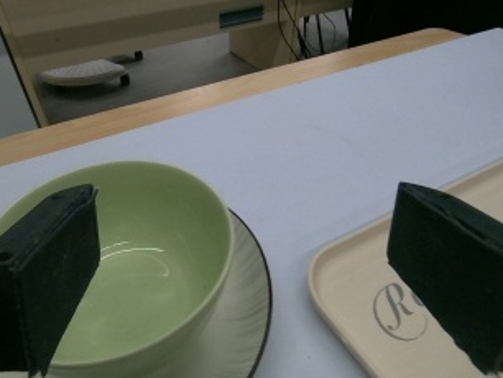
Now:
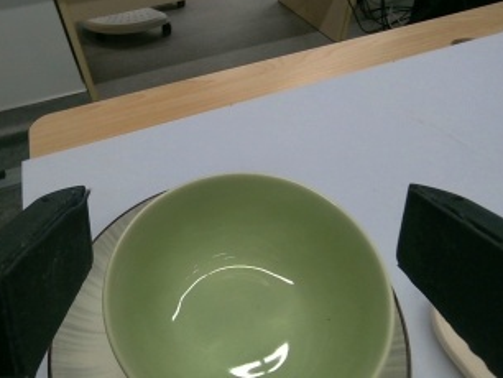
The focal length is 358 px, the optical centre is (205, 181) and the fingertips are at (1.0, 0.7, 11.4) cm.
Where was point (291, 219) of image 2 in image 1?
[169, 198]
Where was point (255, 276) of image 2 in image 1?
[144, 257]
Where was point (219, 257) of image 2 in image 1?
[114, 243]
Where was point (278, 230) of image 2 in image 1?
[160, 211]
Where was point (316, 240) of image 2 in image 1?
[189, 215]
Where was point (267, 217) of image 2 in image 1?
[149, 200]
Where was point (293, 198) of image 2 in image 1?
[171, 179]
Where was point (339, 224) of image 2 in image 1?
[206, 198]
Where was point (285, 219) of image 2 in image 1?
[164, 199]
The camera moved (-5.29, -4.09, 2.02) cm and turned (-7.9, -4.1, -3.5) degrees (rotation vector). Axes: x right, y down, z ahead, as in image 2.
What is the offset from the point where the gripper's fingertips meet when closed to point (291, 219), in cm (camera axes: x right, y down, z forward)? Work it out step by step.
Match in image 1: (169, 198)
Lens distortion: small
With the camera's turn undone = (169, 198) rotated by (7.9, 4.1, 3.5) degrees = (195, 147)
Shift in x = 195 - 291 = -96 px
Pixels from centre = 195 - 205 = -10 px
Depth = (focal length × move right - pixels from centre × move ahead) / shift = (358 × (-5.29) - (-10) × 2.02) / (-96) = (-1893.82 - (-20.2)) / (-96) = -1873.62 / (-96) = 19.5 cm
Right of the camera = (x - centre x) × depth / focal length = (291 - 205) × 19.5 / 358 = 4.7 cm
Down from the camera = (y - centre y) × depth / focal length = (219 - 181) × 19.5 / 358 = 2.1 cm
Offset = (right, down, depth) - fingertips = (4.7, 2.1, 19.5) - (1.0, 0.7, 11.4) = (3.7, 1.4, 8.1) cm
Between the fingers? no
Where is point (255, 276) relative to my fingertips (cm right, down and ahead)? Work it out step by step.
Match in image 1: (144, 257)
Lens distortion: small
With the camera's turn undone = (144, 257) rotated by (7.9, 4.1, 3.5) degrees = (168, 203)
Shift in x = 168 - 255 = -87 px
Pixels from centre = 168 - 205 = -37 px
Depth = (focal length × move right - pixels from centre × move ahead) / shift = (358 × (-5.29) - (-37) × 2.02) / (-87) = (-1893.82 - (-74.74)) / (-87) = -1819.08 / (-87) = 20.9 cm
Right of the camera = (x - centre x) × depth / focal length = (255 - 205) × 20.9 / 358 = 2.9 cm
Down from the camera = (y - centre y) × depth / focal length = (276 - 181) × 20.9 / 358 = 5.5 cm
Offset = (right, down, depth) - fingertips = (2.9, 5.5, 20.9) - (1.0, 0.7, 11.4) = (1.9, 4.8, 9.5) cm
Between the fingers? no
